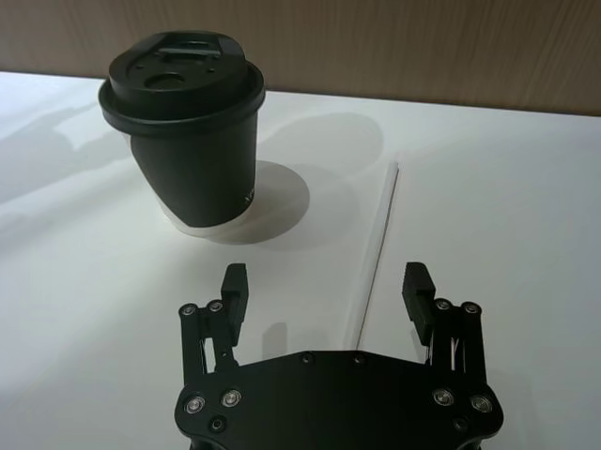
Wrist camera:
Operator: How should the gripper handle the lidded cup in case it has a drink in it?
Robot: Keep it upright and grip gently.
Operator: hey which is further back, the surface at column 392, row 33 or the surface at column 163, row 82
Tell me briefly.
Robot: Probably the surface at column 392, row 33.
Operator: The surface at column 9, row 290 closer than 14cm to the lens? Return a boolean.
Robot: false
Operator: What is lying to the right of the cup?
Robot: A thin white straw is lying to the right of the cup.
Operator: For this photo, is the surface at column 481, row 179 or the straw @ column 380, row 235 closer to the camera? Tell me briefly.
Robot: Going with the straw @ column 380, row 235.
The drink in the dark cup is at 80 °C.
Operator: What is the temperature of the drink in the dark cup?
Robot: The drink in the dark cup is at 80 °C.
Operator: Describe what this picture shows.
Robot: A black gripper is held over a white surface with a dark lidded cup and a thin white straw on it.
